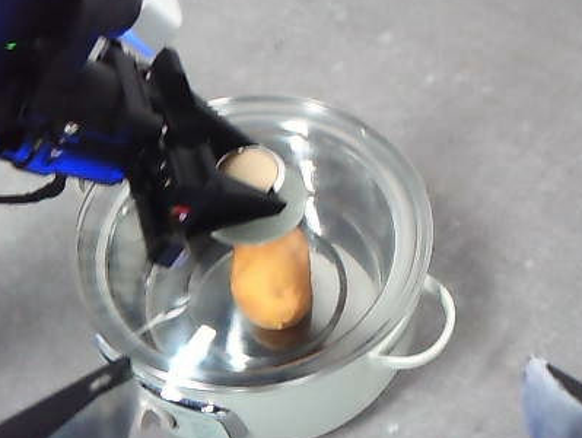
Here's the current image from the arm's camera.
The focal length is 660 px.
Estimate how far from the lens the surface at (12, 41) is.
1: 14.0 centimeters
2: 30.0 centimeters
2: 30.0 centimeters

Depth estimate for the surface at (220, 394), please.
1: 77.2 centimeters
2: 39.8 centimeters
2: 39.8 centimeters

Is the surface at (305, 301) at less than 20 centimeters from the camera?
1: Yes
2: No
2: No

